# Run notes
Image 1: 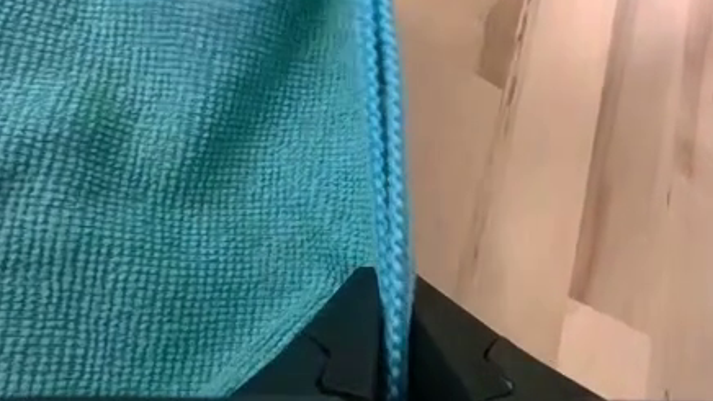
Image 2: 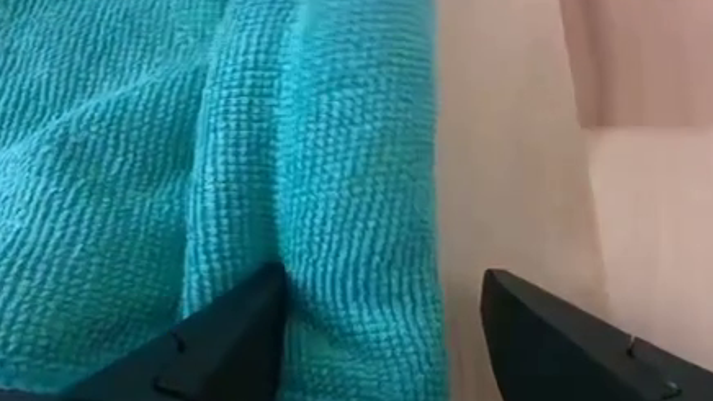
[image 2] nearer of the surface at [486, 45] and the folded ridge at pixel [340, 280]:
folded ridge at pixel [340, 280]
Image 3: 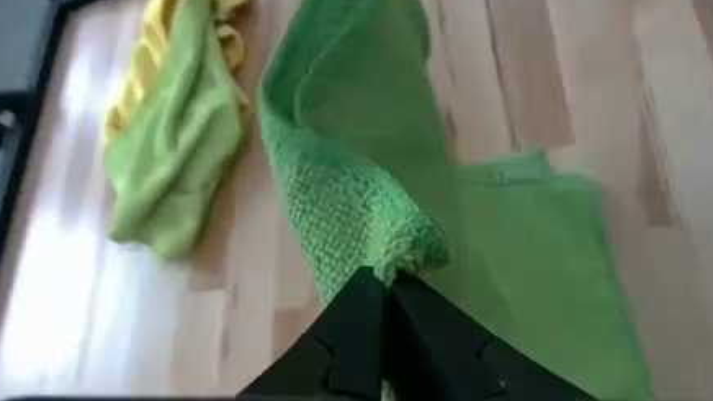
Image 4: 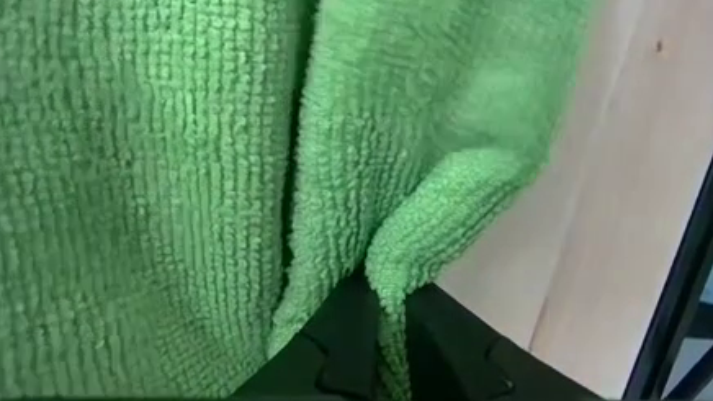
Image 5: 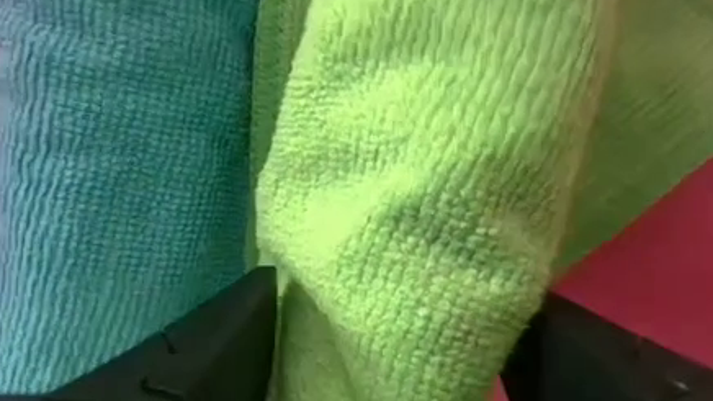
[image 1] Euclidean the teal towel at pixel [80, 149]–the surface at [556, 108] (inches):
6.2
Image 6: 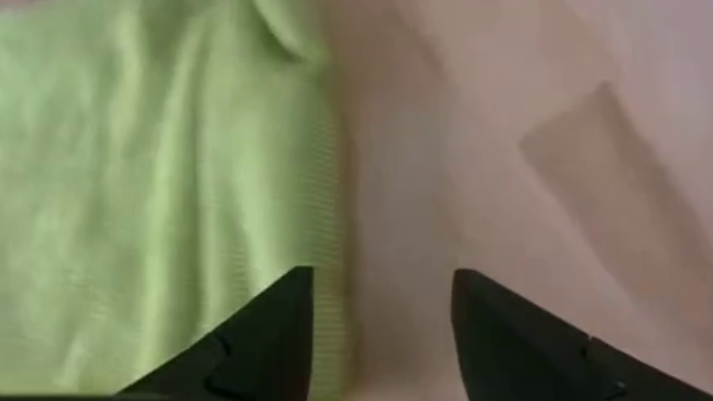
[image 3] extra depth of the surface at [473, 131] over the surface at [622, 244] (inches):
2.3
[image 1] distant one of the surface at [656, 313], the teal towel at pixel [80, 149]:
surface at [656, 313]
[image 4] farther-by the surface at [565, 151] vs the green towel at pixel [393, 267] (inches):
2.1
